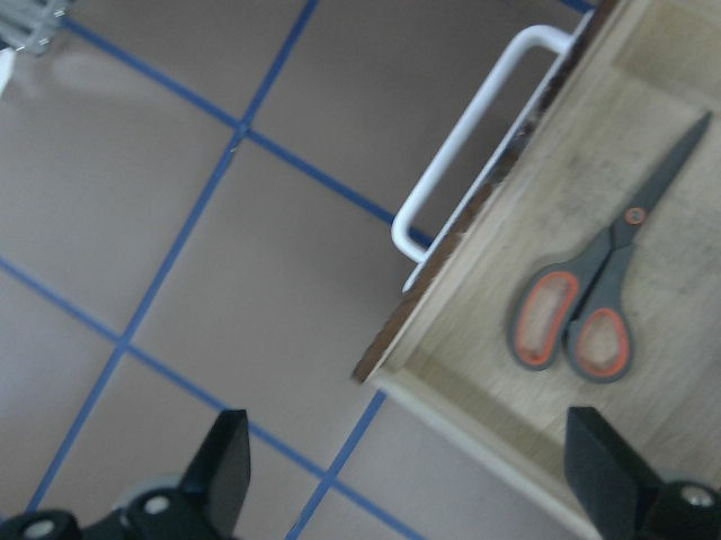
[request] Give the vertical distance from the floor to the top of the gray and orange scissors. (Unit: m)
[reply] 0.126 m
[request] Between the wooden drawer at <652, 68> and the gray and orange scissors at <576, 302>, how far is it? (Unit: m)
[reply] 0.159 m
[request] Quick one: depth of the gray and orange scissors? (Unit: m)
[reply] 0.345 m
